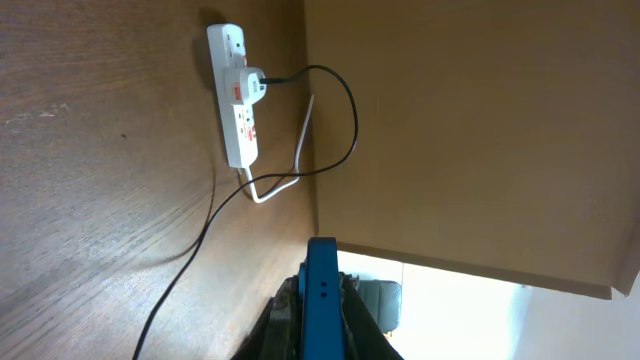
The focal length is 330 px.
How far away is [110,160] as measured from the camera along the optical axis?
31.3 cm

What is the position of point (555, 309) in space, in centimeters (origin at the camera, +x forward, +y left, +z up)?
(252.3, -184.6, -101.3)

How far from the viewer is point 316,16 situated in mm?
778

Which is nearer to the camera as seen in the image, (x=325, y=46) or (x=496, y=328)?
(x=325, y=46)

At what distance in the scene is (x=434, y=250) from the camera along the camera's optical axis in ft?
2.987

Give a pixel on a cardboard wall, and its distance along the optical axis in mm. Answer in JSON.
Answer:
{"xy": [460, 130], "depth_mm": 759}

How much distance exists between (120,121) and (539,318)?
324.0 centimetres

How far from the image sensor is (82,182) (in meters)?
0.287

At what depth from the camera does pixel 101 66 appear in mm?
297

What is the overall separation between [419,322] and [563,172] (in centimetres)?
271.4

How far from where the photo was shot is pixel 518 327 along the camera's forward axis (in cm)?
270.8

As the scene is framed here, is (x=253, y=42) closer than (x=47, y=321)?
No

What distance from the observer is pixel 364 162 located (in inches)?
34.52

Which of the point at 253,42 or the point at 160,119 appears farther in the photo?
the point at 253,42

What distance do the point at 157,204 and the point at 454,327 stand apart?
320.5 centimetres

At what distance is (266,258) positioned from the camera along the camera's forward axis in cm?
67.0

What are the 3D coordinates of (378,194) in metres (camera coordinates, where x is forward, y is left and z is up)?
(0.900, -0.160, -0.038)

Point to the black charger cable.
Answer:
(200, 240)

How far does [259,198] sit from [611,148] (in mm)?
731
